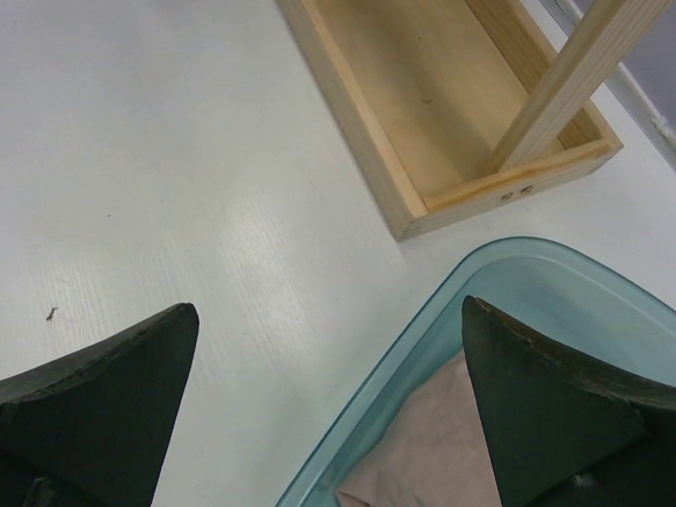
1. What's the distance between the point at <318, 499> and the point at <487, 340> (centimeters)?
About 26.9 cm
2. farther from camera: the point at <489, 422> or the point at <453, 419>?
The point at <453, 419>
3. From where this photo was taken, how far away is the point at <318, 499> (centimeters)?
About 33.4 cm
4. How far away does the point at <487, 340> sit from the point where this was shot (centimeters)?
About 12.2 cm
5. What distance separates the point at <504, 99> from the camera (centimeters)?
About 50.1 cm
